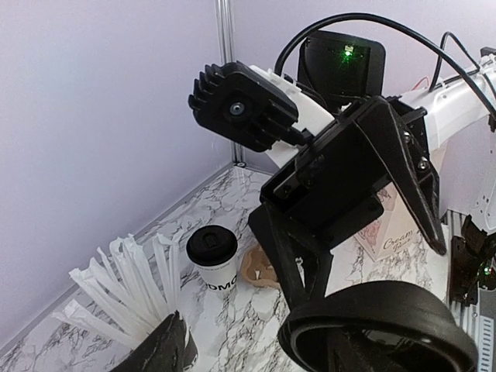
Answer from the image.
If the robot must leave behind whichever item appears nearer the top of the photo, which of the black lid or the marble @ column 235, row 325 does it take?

the marble

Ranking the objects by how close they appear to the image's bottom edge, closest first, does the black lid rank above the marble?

no

